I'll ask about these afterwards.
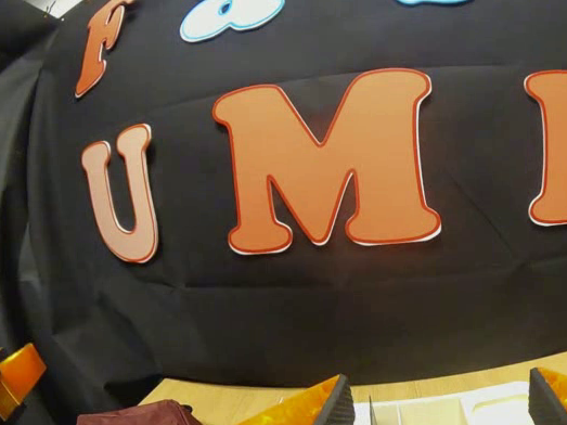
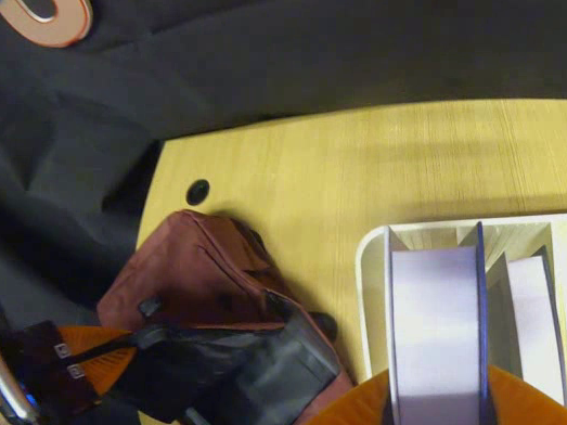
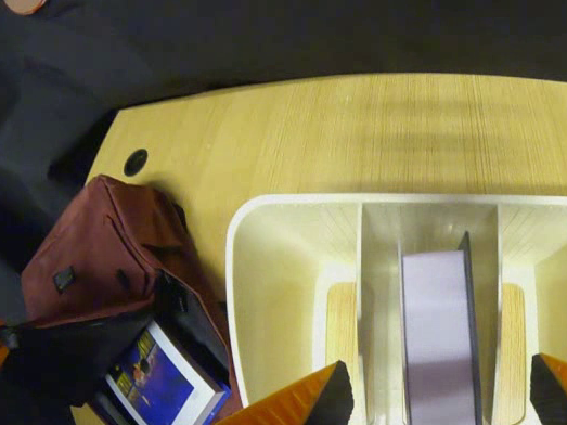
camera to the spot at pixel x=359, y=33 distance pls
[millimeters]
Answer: Looks like 341 mm.
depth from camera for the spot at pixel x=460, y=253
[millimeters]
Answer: Depth: 118 mm.
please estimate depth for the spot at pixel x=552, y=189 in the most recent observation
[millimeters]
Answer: It's 301 mm away.
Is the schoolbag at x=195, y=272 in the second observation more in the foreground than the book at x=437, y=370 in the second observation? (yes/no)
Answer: No
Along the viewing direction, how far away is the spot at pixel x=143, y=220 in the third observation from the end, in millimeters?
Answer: Roughly 653 mm.
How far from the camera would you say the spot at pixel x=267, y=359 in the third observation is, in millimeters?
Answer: I'd estimate 257 mm.
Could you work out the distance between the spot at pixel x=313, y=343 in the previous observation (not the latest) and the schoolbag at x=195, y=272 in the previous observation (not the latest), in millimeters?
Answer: They're about 183 mm apart.
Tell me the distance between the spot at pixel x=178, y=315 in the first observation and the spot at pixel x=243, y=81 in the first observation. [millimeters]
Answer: It comes to 531 mm.
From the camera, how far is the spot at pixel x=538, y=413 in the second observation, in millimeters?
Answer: 70 mm or so.
